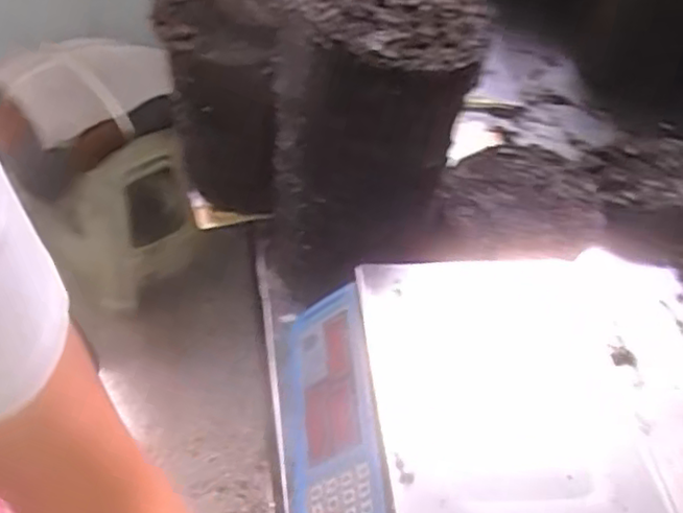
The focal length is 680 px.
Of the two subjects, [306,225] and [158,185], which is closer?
[306,225]

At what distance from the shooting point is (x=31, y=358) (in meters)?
0.23

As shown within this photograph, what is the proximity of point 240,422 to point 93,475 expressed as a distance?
1195 mm

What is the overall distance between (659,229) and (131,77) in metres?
1.00

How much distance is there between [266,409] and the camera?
1506 mm

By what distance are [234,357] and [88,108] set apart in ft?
2.14

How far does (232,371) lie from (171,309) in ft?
0.77

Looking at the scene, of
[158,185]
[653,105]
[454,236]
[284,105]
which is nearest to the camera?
[284,105]

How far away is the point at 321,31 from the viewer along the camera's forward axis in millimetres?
658

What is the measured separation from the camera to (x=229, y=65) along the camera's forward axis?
80.1 cm

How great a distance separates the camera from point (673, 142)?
42.12 inches

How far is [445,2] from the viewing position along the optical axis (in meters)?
0.71

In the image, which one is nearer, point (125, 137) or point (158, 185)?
point (125, 137)

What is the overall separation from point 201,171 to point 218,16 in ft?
0.77

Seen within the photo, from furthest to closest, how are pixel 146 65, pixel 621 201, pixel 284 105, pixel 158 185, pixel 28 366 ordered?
pixel 158 185 > pixel 146 65 > pixel 621 201 > pixel 284 105 > pixel 28 366

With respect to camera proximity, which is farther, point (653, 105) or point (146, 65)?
point (146, 65)

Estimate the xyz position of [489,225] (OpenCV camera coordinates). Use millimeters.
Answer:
(182, -37, 864)

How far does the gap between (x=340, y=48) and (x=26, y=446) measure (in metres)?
0.46

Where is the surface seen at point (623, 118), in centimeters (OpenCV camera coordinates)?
(49.6, -23.9, 125.3)

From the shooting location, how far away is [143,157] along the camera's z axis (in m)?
1.45

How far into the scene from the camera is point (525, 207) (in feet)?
2.86

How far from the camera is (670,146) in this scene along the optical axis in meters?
1.06

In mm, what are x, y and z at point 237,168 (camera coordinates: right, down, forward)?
(-140, -115, 925)
